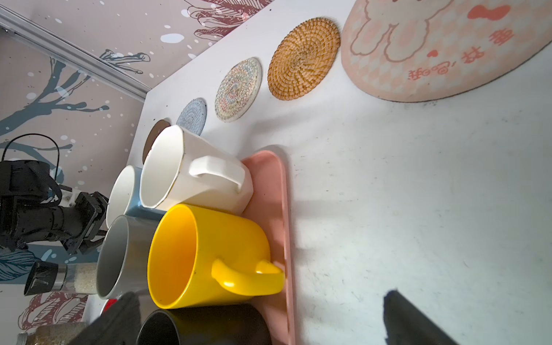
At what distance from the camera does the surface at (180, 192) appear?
223 millimetres.
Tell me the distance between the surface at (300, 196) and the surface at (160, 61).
594 millimetres.
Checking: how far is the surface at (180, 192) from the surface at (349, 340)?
181 millimetres.
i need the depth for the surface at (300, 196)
265 millimetres.
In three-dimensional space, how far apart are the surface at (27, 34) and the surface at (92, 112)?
211 millimetres.
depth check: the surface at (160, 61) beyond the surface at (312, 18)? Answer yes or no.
Yes.
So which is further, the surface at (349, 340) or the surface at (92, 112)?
The surface at (92, 112).
